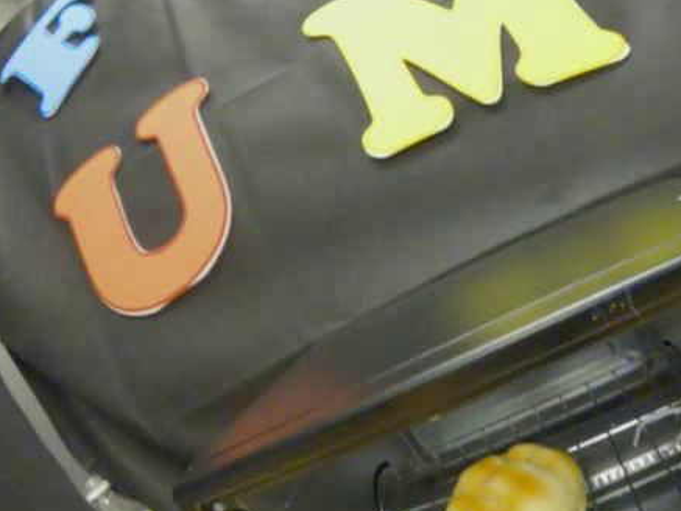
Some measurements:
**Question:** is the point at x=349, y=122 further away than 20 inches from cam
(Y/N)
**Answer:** Y

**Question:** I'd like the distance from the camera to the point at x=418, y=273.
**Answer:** The depth is 22.3 inches.

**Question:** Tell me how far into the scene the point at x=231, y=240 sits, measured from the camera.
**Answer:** I'd say 25.7 inches.

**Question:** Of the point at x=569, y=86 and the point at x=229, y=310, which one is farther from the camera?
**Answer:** The point at x=229, y=310 is the farther one.

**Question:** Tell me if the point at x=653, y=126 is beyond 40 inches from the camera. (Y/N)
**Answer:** N

